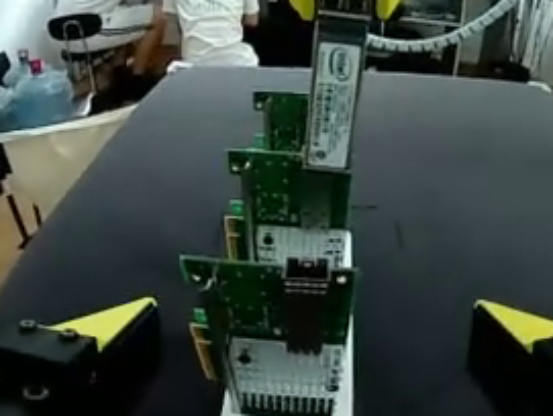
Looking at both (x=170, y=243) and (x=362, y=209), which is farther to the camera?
(x=362, y=209)

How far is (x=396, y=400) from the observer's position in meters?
0.256

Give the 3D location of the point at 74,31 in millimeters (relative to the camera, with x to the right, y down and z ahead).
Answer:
(-1056, -860, 1889)

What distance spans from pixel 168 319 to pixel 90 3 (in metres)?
2.154

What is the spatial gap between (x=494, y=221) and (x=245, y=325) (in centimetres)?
31.8

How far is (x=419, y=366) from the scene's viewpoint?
276 millimetres

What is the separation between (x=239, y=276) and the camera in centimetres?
16.0

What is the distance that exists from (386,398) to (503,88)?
23.86 inches

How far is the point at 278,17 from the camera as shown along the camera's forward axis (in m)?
2.306

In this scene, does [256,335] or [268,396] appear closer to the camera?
[256,335]

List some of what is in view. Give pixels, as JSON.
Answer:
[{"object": "module", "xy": [335, 92]}]

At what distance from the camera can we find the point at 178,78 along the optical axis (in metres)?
0.687

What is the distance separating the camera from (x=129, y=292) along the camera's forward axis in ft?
1.097

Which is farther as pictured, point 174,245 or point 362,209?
point 362,209

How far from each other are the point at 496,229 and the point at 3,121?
193.7cm

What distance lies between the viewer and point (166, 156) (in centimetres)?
49.8

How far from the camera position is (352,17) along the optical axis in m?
0.118

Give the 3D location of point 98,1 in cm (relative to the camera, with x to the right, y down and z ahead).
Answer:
(-95.7, -104.3, 192.1)
